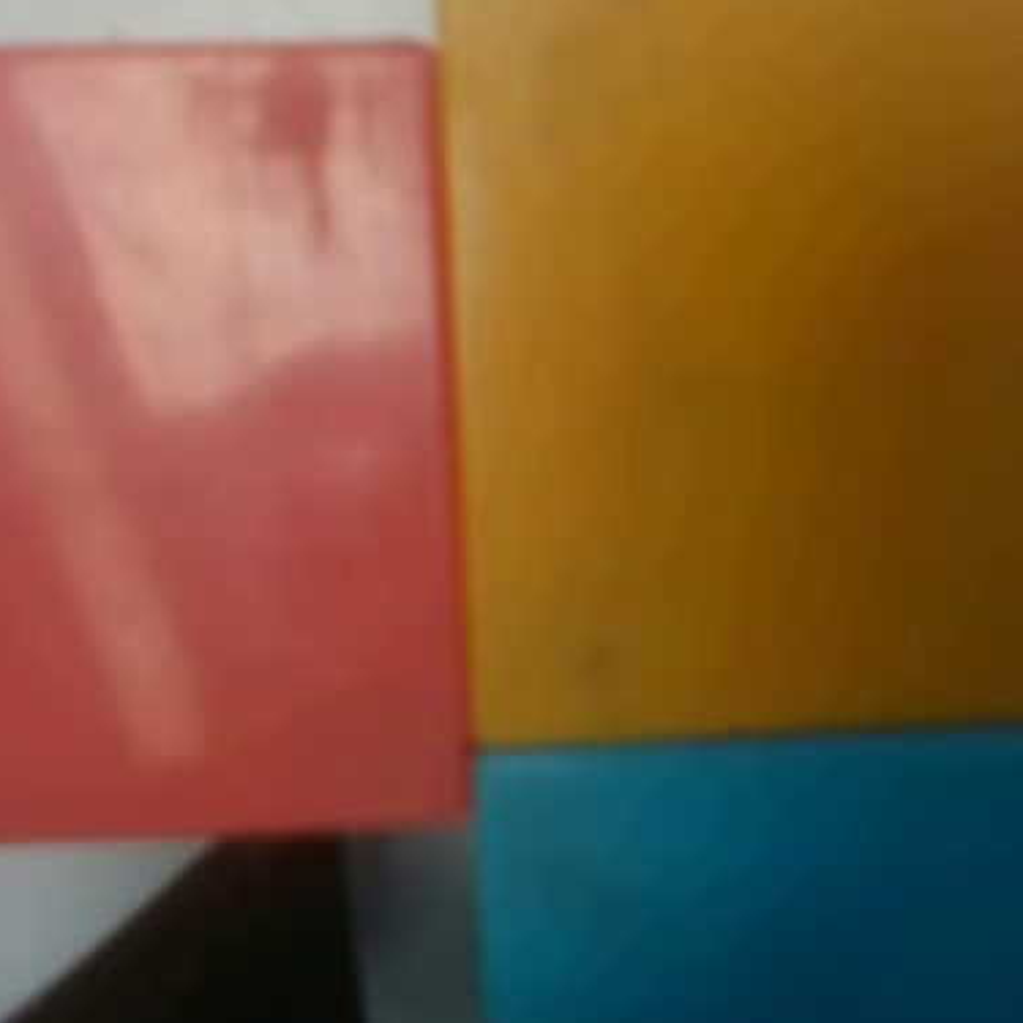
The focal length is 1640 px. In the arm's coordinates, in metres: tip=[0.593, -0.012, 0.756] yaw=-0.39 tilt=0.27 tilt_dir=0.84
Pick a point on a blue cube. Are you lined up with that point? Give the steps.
Blue cube: pixel (942, 915)
Spot straight below the gripper: (786, 883)
Error right in the image ≈ 0.005 m
Error up in the image ≈ 0.009 m
Image right, in the arm's axes = (cos(yaw), sin(yaw)) = (cos(-0.39), sin(-0.39)) = (0.925, -0.380)
Image up, in the arm's axes = (-sin(yaw), cos(yaw)) = (0.380, 0.925)
Move = error right * image right + error up * image up = 0.005 * (0.925, -0.380) + 0.009 * (0.380, 0.925) = (0.008, 0.006) m
New position = tip + move = (0.593, -0.012) + (0.008, 0.006) = (0.601, -0.006) m
Distance to move = sqrt(0.008^2 + 0.006^2) = 0.010 m
Lined up (within 0.02 m)? 0.010 < 0.02, so yes
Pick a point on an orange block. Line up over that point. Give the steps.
Orange block: pixel (841, 285)
Spot straight below the gripper: (786, 883)
Error right in the image ≈ -0.001 m
Error up in the image ≈ 0.044 m
Image right, in the arm's axes = (cos(yaw), sin(yaw)) = (cos(-0.39), sin(-0.39)) = (0.925, -0.380)
Image up, in the arm's axes = (-sin(yaw), cos(yaw)) = (0.380, 0.925)
Move = error right * image right + error up * image up = -0.001 * (0.925, -0.380) + 0.044 * (0.380, 0.925) = (0.016, 0.041) m
New position = tip + move = (0.593, -0.012) + (0.016, 0.041) = (0.609, 0.029) m
Distance to move = sqrt(0.016^2 + 0.041^2) = 0.044 m
Lined up to begin with (within 0.02 m)? 0.044 >= 0.02, so no
